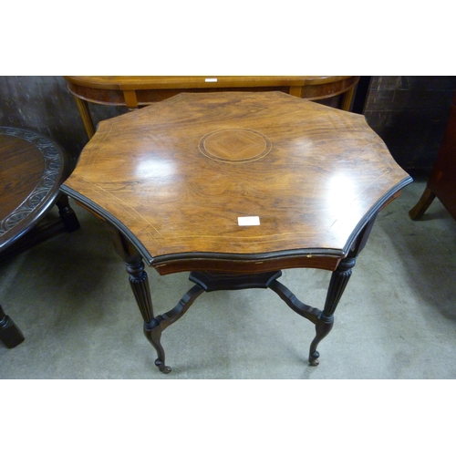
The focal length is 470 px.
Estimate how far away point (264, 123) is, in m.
1.419
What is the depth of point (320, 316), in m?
1.369
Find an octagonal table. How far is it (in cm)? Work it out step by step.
Pixel: (237, 196)
Edge pixels: (62, 188), (396, 196)
Apparent size = sqrt((396 - 62)**2 + (196 - 188)**2) = 334 px
Physical size ~ 85.3 cm
Distance from the camera = focal length * physical size / apparent size = 470 * 85.3 / 334 = 120.0 cm
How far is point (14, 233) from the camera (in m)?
1.365
